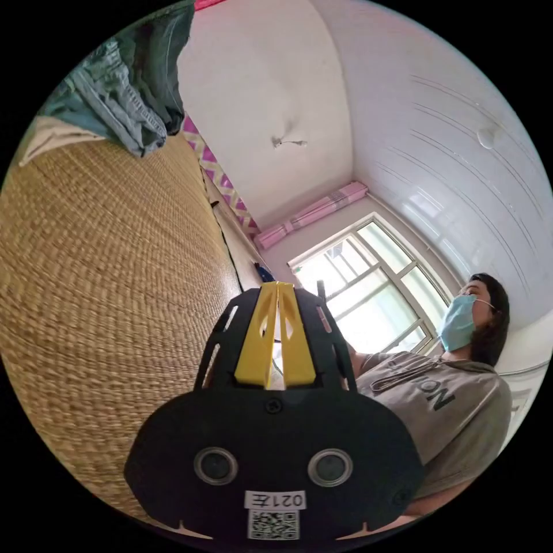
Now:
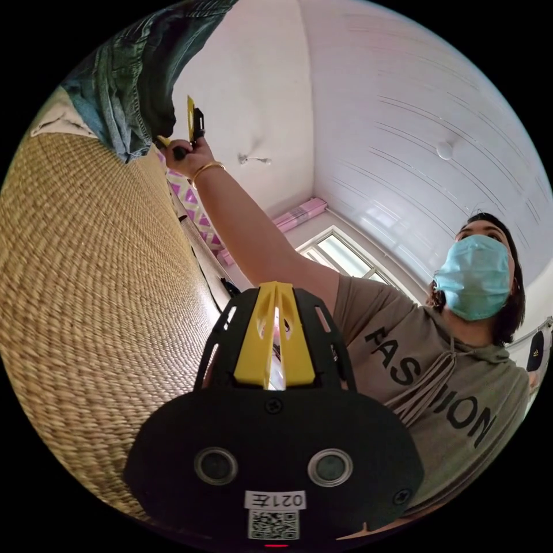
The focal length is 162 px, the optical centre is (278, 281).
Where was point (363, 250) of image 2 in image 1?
[404, 241]
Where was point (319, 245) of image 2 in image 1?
[359, 232]
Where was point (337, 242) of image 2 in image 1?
[378, 229]
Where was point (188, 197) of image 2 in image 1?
[223, 182]
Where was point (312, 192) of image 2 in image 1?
[352, 175]
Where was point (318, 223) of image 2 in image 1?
[359, 208]
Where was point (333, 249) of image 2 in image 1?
[374, 237]
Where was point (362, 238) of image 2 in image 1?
[404, 227]
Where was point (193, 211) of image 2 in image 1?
[229, 196]
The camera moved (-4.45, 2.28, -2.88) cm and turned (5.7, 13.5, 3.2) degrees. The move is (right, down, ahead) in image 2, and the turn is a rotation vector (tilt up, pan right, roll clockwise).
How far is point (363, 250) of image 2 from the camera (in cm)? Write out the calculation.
Match in image 1: (404, 241)
Lens distortion: too large to triangulate
Depth ≈ 291.7 cm
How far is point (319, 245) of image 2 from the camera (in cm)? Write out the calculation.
Match in image 1: (359, 232)
Lens distortion: too large to triangulate
Depth ≈ 325.6 cm
